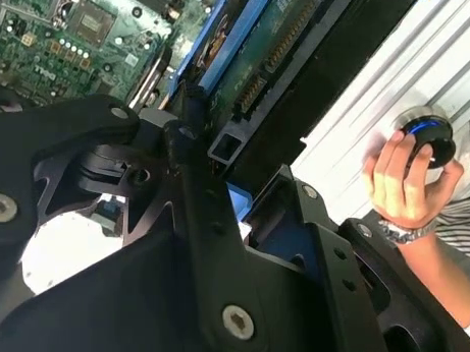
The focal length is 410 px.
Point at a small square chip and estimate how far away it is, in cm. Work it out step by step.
Location: (92, 23)
Edge pixels: (74, 13), (108, 32)
Size in pixels = √((108 − 74)² + (32 − 13)²) = 39 px
Physical size ≈ 4.1 cm
Depth = focal length × physical size / size in pixels = 410 × 4.1 / 39 = 43.1 cm
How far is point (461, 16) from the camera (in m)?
0.439
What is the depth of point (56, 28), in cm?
44.4
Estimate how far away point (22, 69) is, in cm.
47.7
